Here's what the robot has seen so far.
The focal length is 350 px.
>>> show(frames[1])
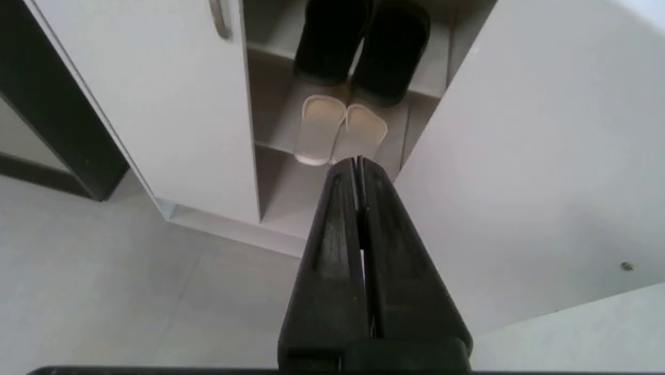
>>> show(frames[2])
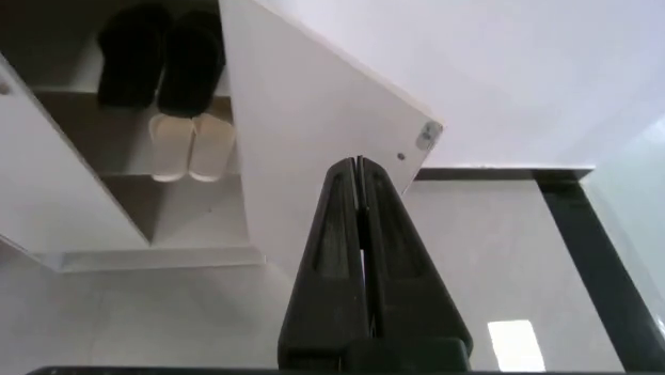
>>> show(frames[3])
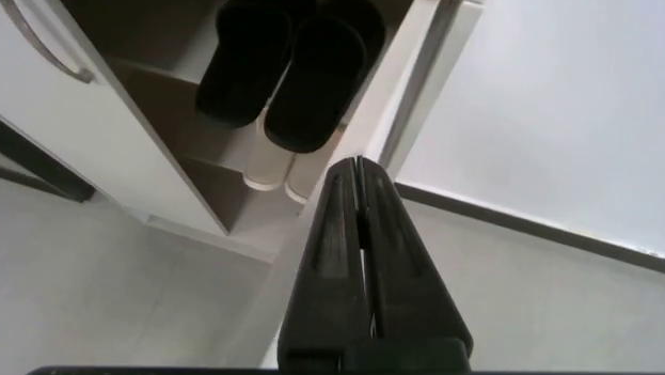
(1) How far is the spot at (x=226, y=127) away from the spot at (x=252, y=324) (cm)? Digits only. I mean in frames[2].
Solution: 54.5
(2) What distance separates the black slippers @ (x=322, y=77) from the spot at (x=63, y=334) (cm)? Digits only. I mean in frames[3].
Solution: 94.5
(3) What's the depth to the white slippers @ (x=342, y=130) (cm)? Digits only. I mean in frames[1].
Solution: 73.7
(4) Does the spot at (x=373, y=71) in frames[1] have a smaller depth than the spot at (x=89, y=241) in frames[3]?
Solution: Yes.
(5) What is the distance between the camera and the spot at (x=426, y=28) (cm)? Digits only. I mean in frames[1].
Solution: 51.5
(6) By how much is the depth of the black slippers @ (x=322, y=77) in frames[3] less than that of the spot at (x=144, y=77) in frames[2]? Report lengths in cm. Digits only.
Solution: 16.3
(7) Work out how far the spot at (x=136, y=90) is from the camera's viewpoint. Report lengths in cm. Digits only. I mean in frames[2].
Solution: 57.0
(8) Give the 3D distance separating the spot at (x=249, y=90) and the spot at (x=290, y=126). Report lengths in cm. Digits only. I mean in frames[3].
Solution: 7.0
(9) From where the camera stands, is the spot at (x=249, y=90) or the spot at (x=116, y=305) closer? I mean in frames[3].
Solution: spot at (x=249, y=90)
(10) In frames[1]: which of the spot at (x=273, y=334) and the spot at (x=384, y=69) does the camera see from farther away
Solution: spot at (x=273, y=334)
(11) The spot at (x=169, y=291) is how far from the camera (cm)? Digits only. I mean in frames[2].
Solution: 98.0
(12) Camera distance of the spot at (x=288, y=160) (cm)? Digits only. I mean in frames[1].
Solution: 95.5
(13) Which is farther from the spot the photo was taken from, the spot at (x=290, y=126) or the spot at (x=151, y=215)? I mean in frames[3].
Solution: spot at (x=151, y=215)
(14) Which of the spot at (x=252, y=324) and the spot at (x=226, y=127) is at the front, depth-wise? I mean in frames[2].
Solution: spot at (x=226, y=127)
